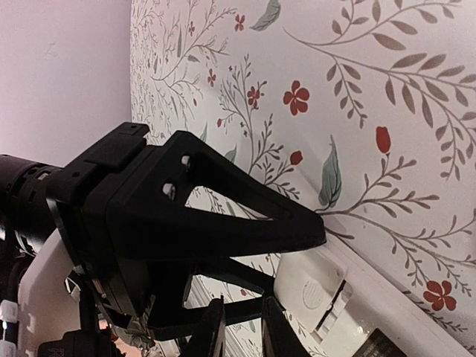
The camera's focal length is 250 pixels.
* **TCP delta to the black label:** right by 5 cm, down by 0 cm, back by 2 cm
